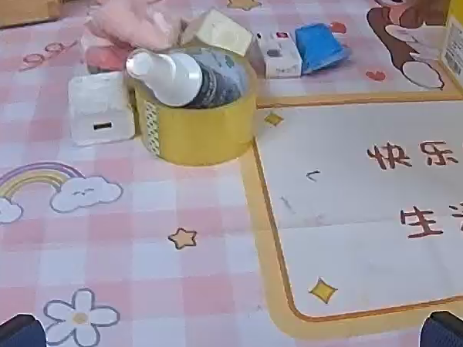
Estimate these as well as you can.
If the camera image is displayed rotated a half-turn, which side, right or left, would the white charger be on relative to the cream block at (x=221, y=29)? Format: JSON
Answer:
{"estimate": "right"}
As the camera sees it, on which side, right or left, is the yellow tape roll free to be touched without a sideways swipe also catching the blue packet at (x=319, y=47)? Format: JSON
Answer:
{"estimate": "left"}
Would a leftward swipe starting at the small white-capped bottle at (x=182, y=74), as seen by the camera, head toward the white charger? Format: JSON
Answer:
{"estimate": "yes"}
